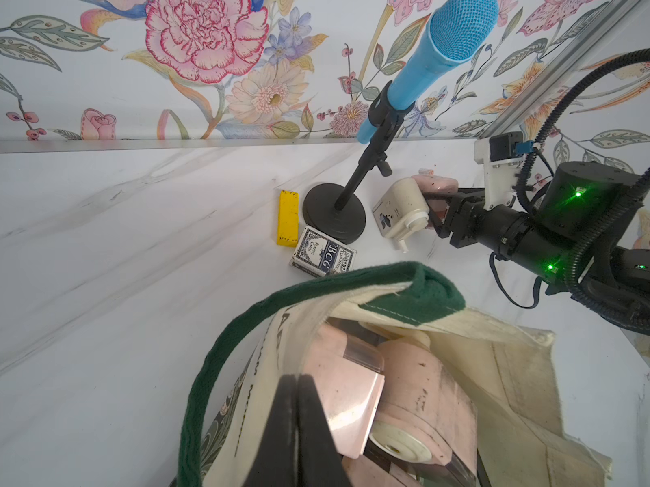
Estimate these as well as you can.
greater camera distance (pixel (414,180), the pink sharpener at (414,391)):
pixel (414,180)
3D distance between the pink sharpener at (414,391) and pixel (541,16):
68.2 cm
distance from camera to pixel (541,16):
53.6 cm
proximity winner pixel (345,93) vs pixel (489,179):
pixel (489,179)
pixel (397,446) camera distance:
18.9 cm
